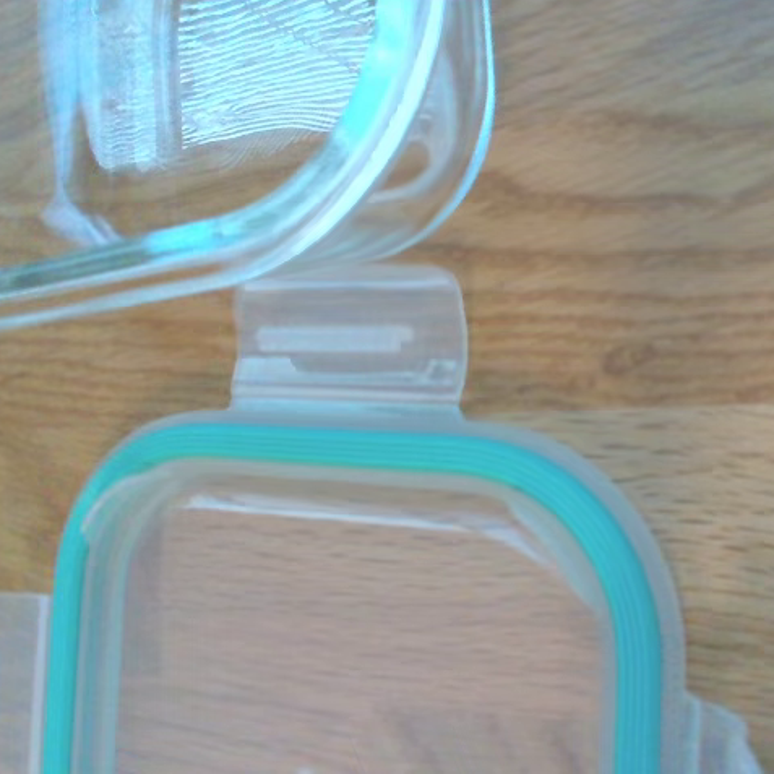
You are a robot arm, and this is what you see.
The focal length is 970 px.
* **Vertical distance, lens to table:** 15.3 centimetres
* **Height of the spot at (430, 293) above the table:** 0.0 centimetres
